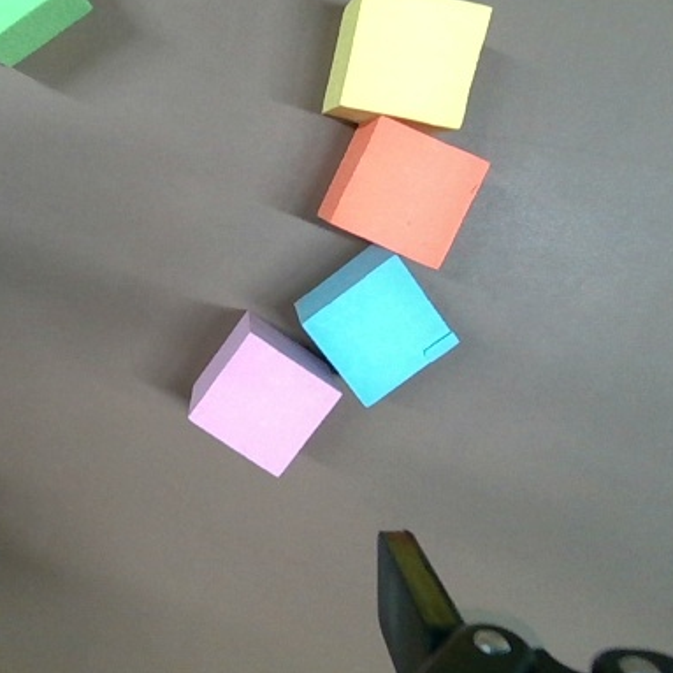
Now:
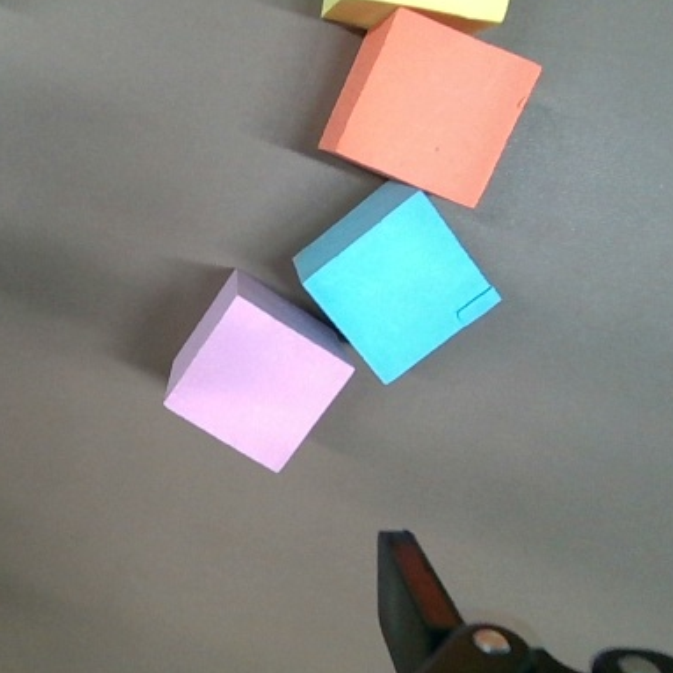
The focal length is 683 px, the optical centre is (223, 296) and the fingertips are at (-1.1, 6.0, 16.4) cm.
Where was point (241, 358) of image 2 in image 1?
[251, 383]
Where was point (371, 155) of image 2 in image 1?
[358, 225]
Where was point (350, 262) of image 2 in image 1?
[340, 308]
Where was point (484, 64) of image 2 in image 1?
[445, 160]
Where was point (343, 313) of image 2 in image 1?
[333, 349]
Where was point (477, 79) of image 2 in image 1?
[440, 172]
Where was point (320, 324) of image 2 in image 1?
[315, 357]
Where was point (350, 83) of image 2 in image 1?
[343, 167]
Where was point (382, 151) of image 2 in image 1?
[366, 223]
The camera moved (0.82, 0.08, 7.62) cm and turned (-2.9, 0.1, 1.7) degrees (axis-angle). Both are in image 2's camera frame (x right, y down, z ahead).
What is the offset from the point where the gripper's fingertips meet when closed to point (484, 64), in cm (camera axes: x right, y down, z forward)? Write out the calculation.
Match in image 1: (445, 160)
Lens distortion: small
With the camera's turn undone = (445, 160) rotated by (2.9, -0.1, -1.7) degrees = (442, 117)
Disparity in y = 117 - 64 = 53 px
Pixels from centre = 117 - 296 = -179 px
Depth = (focal length * move down - pixels from centre * move ahead) / disparity = (683 * 0.08 - (-179) * 7.62) / 53 = (54.64 - (-1363.98)) / 53 = 1418.62 / 53 = 26.8 cm
Right of the camera = (x - centre x) * depth / focal length = (484 - 223) * 26.8 / 683 = 10.2 cm
Down from the camera = (y - centre y) * depth / focal length = (64 - 296) * 26.8 / 683 = -9.1 cm
From the fingertips = (right, down, depth) - fingertips = (10.2, -9.1, 26.8) - (-1.1, 6.0, 16.4) = (11.3, -15.1, 10.4) cm
Between the fingers? no
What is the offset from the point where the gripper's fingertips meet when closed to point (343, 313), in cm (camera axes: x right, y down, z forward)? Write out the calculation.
Match in image 1: (333, 349)
Lens distortion: small
With the camera's turn undone = (333, 349) rotated by (2.9, -0.1, -1.7) degrees = (333, 311)
Disparity in x = 333 - 343 = -10 px
Pixels from centre = 333 - 223 = 110 px
Depth = (focal length * move right - pixels from centre * move ahead) / disparity = (683 * 0.82 - 110 * 7.62) / (-10) = (560.06 - 838.2) / (-10) = -278.14 / (-10) = 27.8 cm
Right of the camera = (x - centre x) * depth / focal length = (343 - 223) * 27.8 / 683 = 4.9 cm
Down from the camera = (y - centre y) * depth / focal length = (313 - 296) * 27.8 / 683 = 0.7 cm
From the fingertips = (right, down, depth) - fingertips = (4.9, 0.7, 27.8) - (-1.1, 6.0, 16.4) = (6.0, -5.3, 11.4) cm
Between the fingers? no
